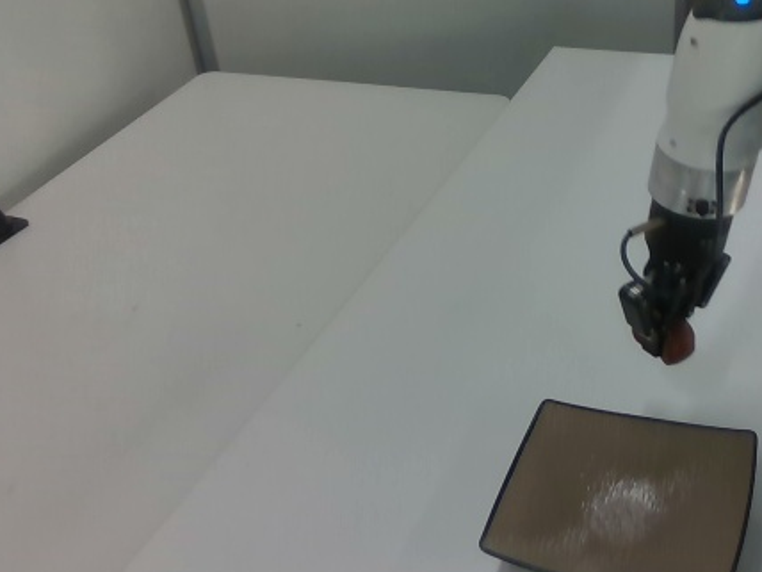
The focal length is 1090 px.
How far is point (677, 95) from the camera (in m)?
0.884
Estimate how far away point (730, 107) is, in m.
0.865
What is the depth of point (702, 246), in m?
0.960
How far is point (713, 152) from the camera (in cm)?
89.5
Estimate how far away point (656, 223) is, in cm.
97.0
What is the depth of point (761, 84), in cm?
85.9
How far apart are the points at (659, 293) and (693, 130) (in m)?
0.174
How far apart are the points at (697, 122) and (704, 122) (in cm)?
0.6
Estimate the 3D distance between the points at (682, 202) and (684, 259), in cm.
6.2
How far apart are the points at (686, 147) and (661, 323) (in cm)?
19.6
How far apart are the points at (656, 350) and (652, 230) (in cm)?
13.8
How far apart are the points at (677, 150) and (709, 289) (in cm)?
19.6
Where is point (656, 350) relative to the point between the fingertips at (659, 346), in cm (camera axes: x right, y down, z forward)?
-0.7, 0.3, -2.3
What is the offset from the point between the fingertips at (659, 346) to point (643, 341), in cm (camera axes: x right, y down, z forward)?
-1.9, -0.5, -2.4
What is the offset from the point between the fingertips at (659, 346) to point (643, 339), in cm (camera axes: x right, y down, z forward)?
-1.9, -0.7, -2.5
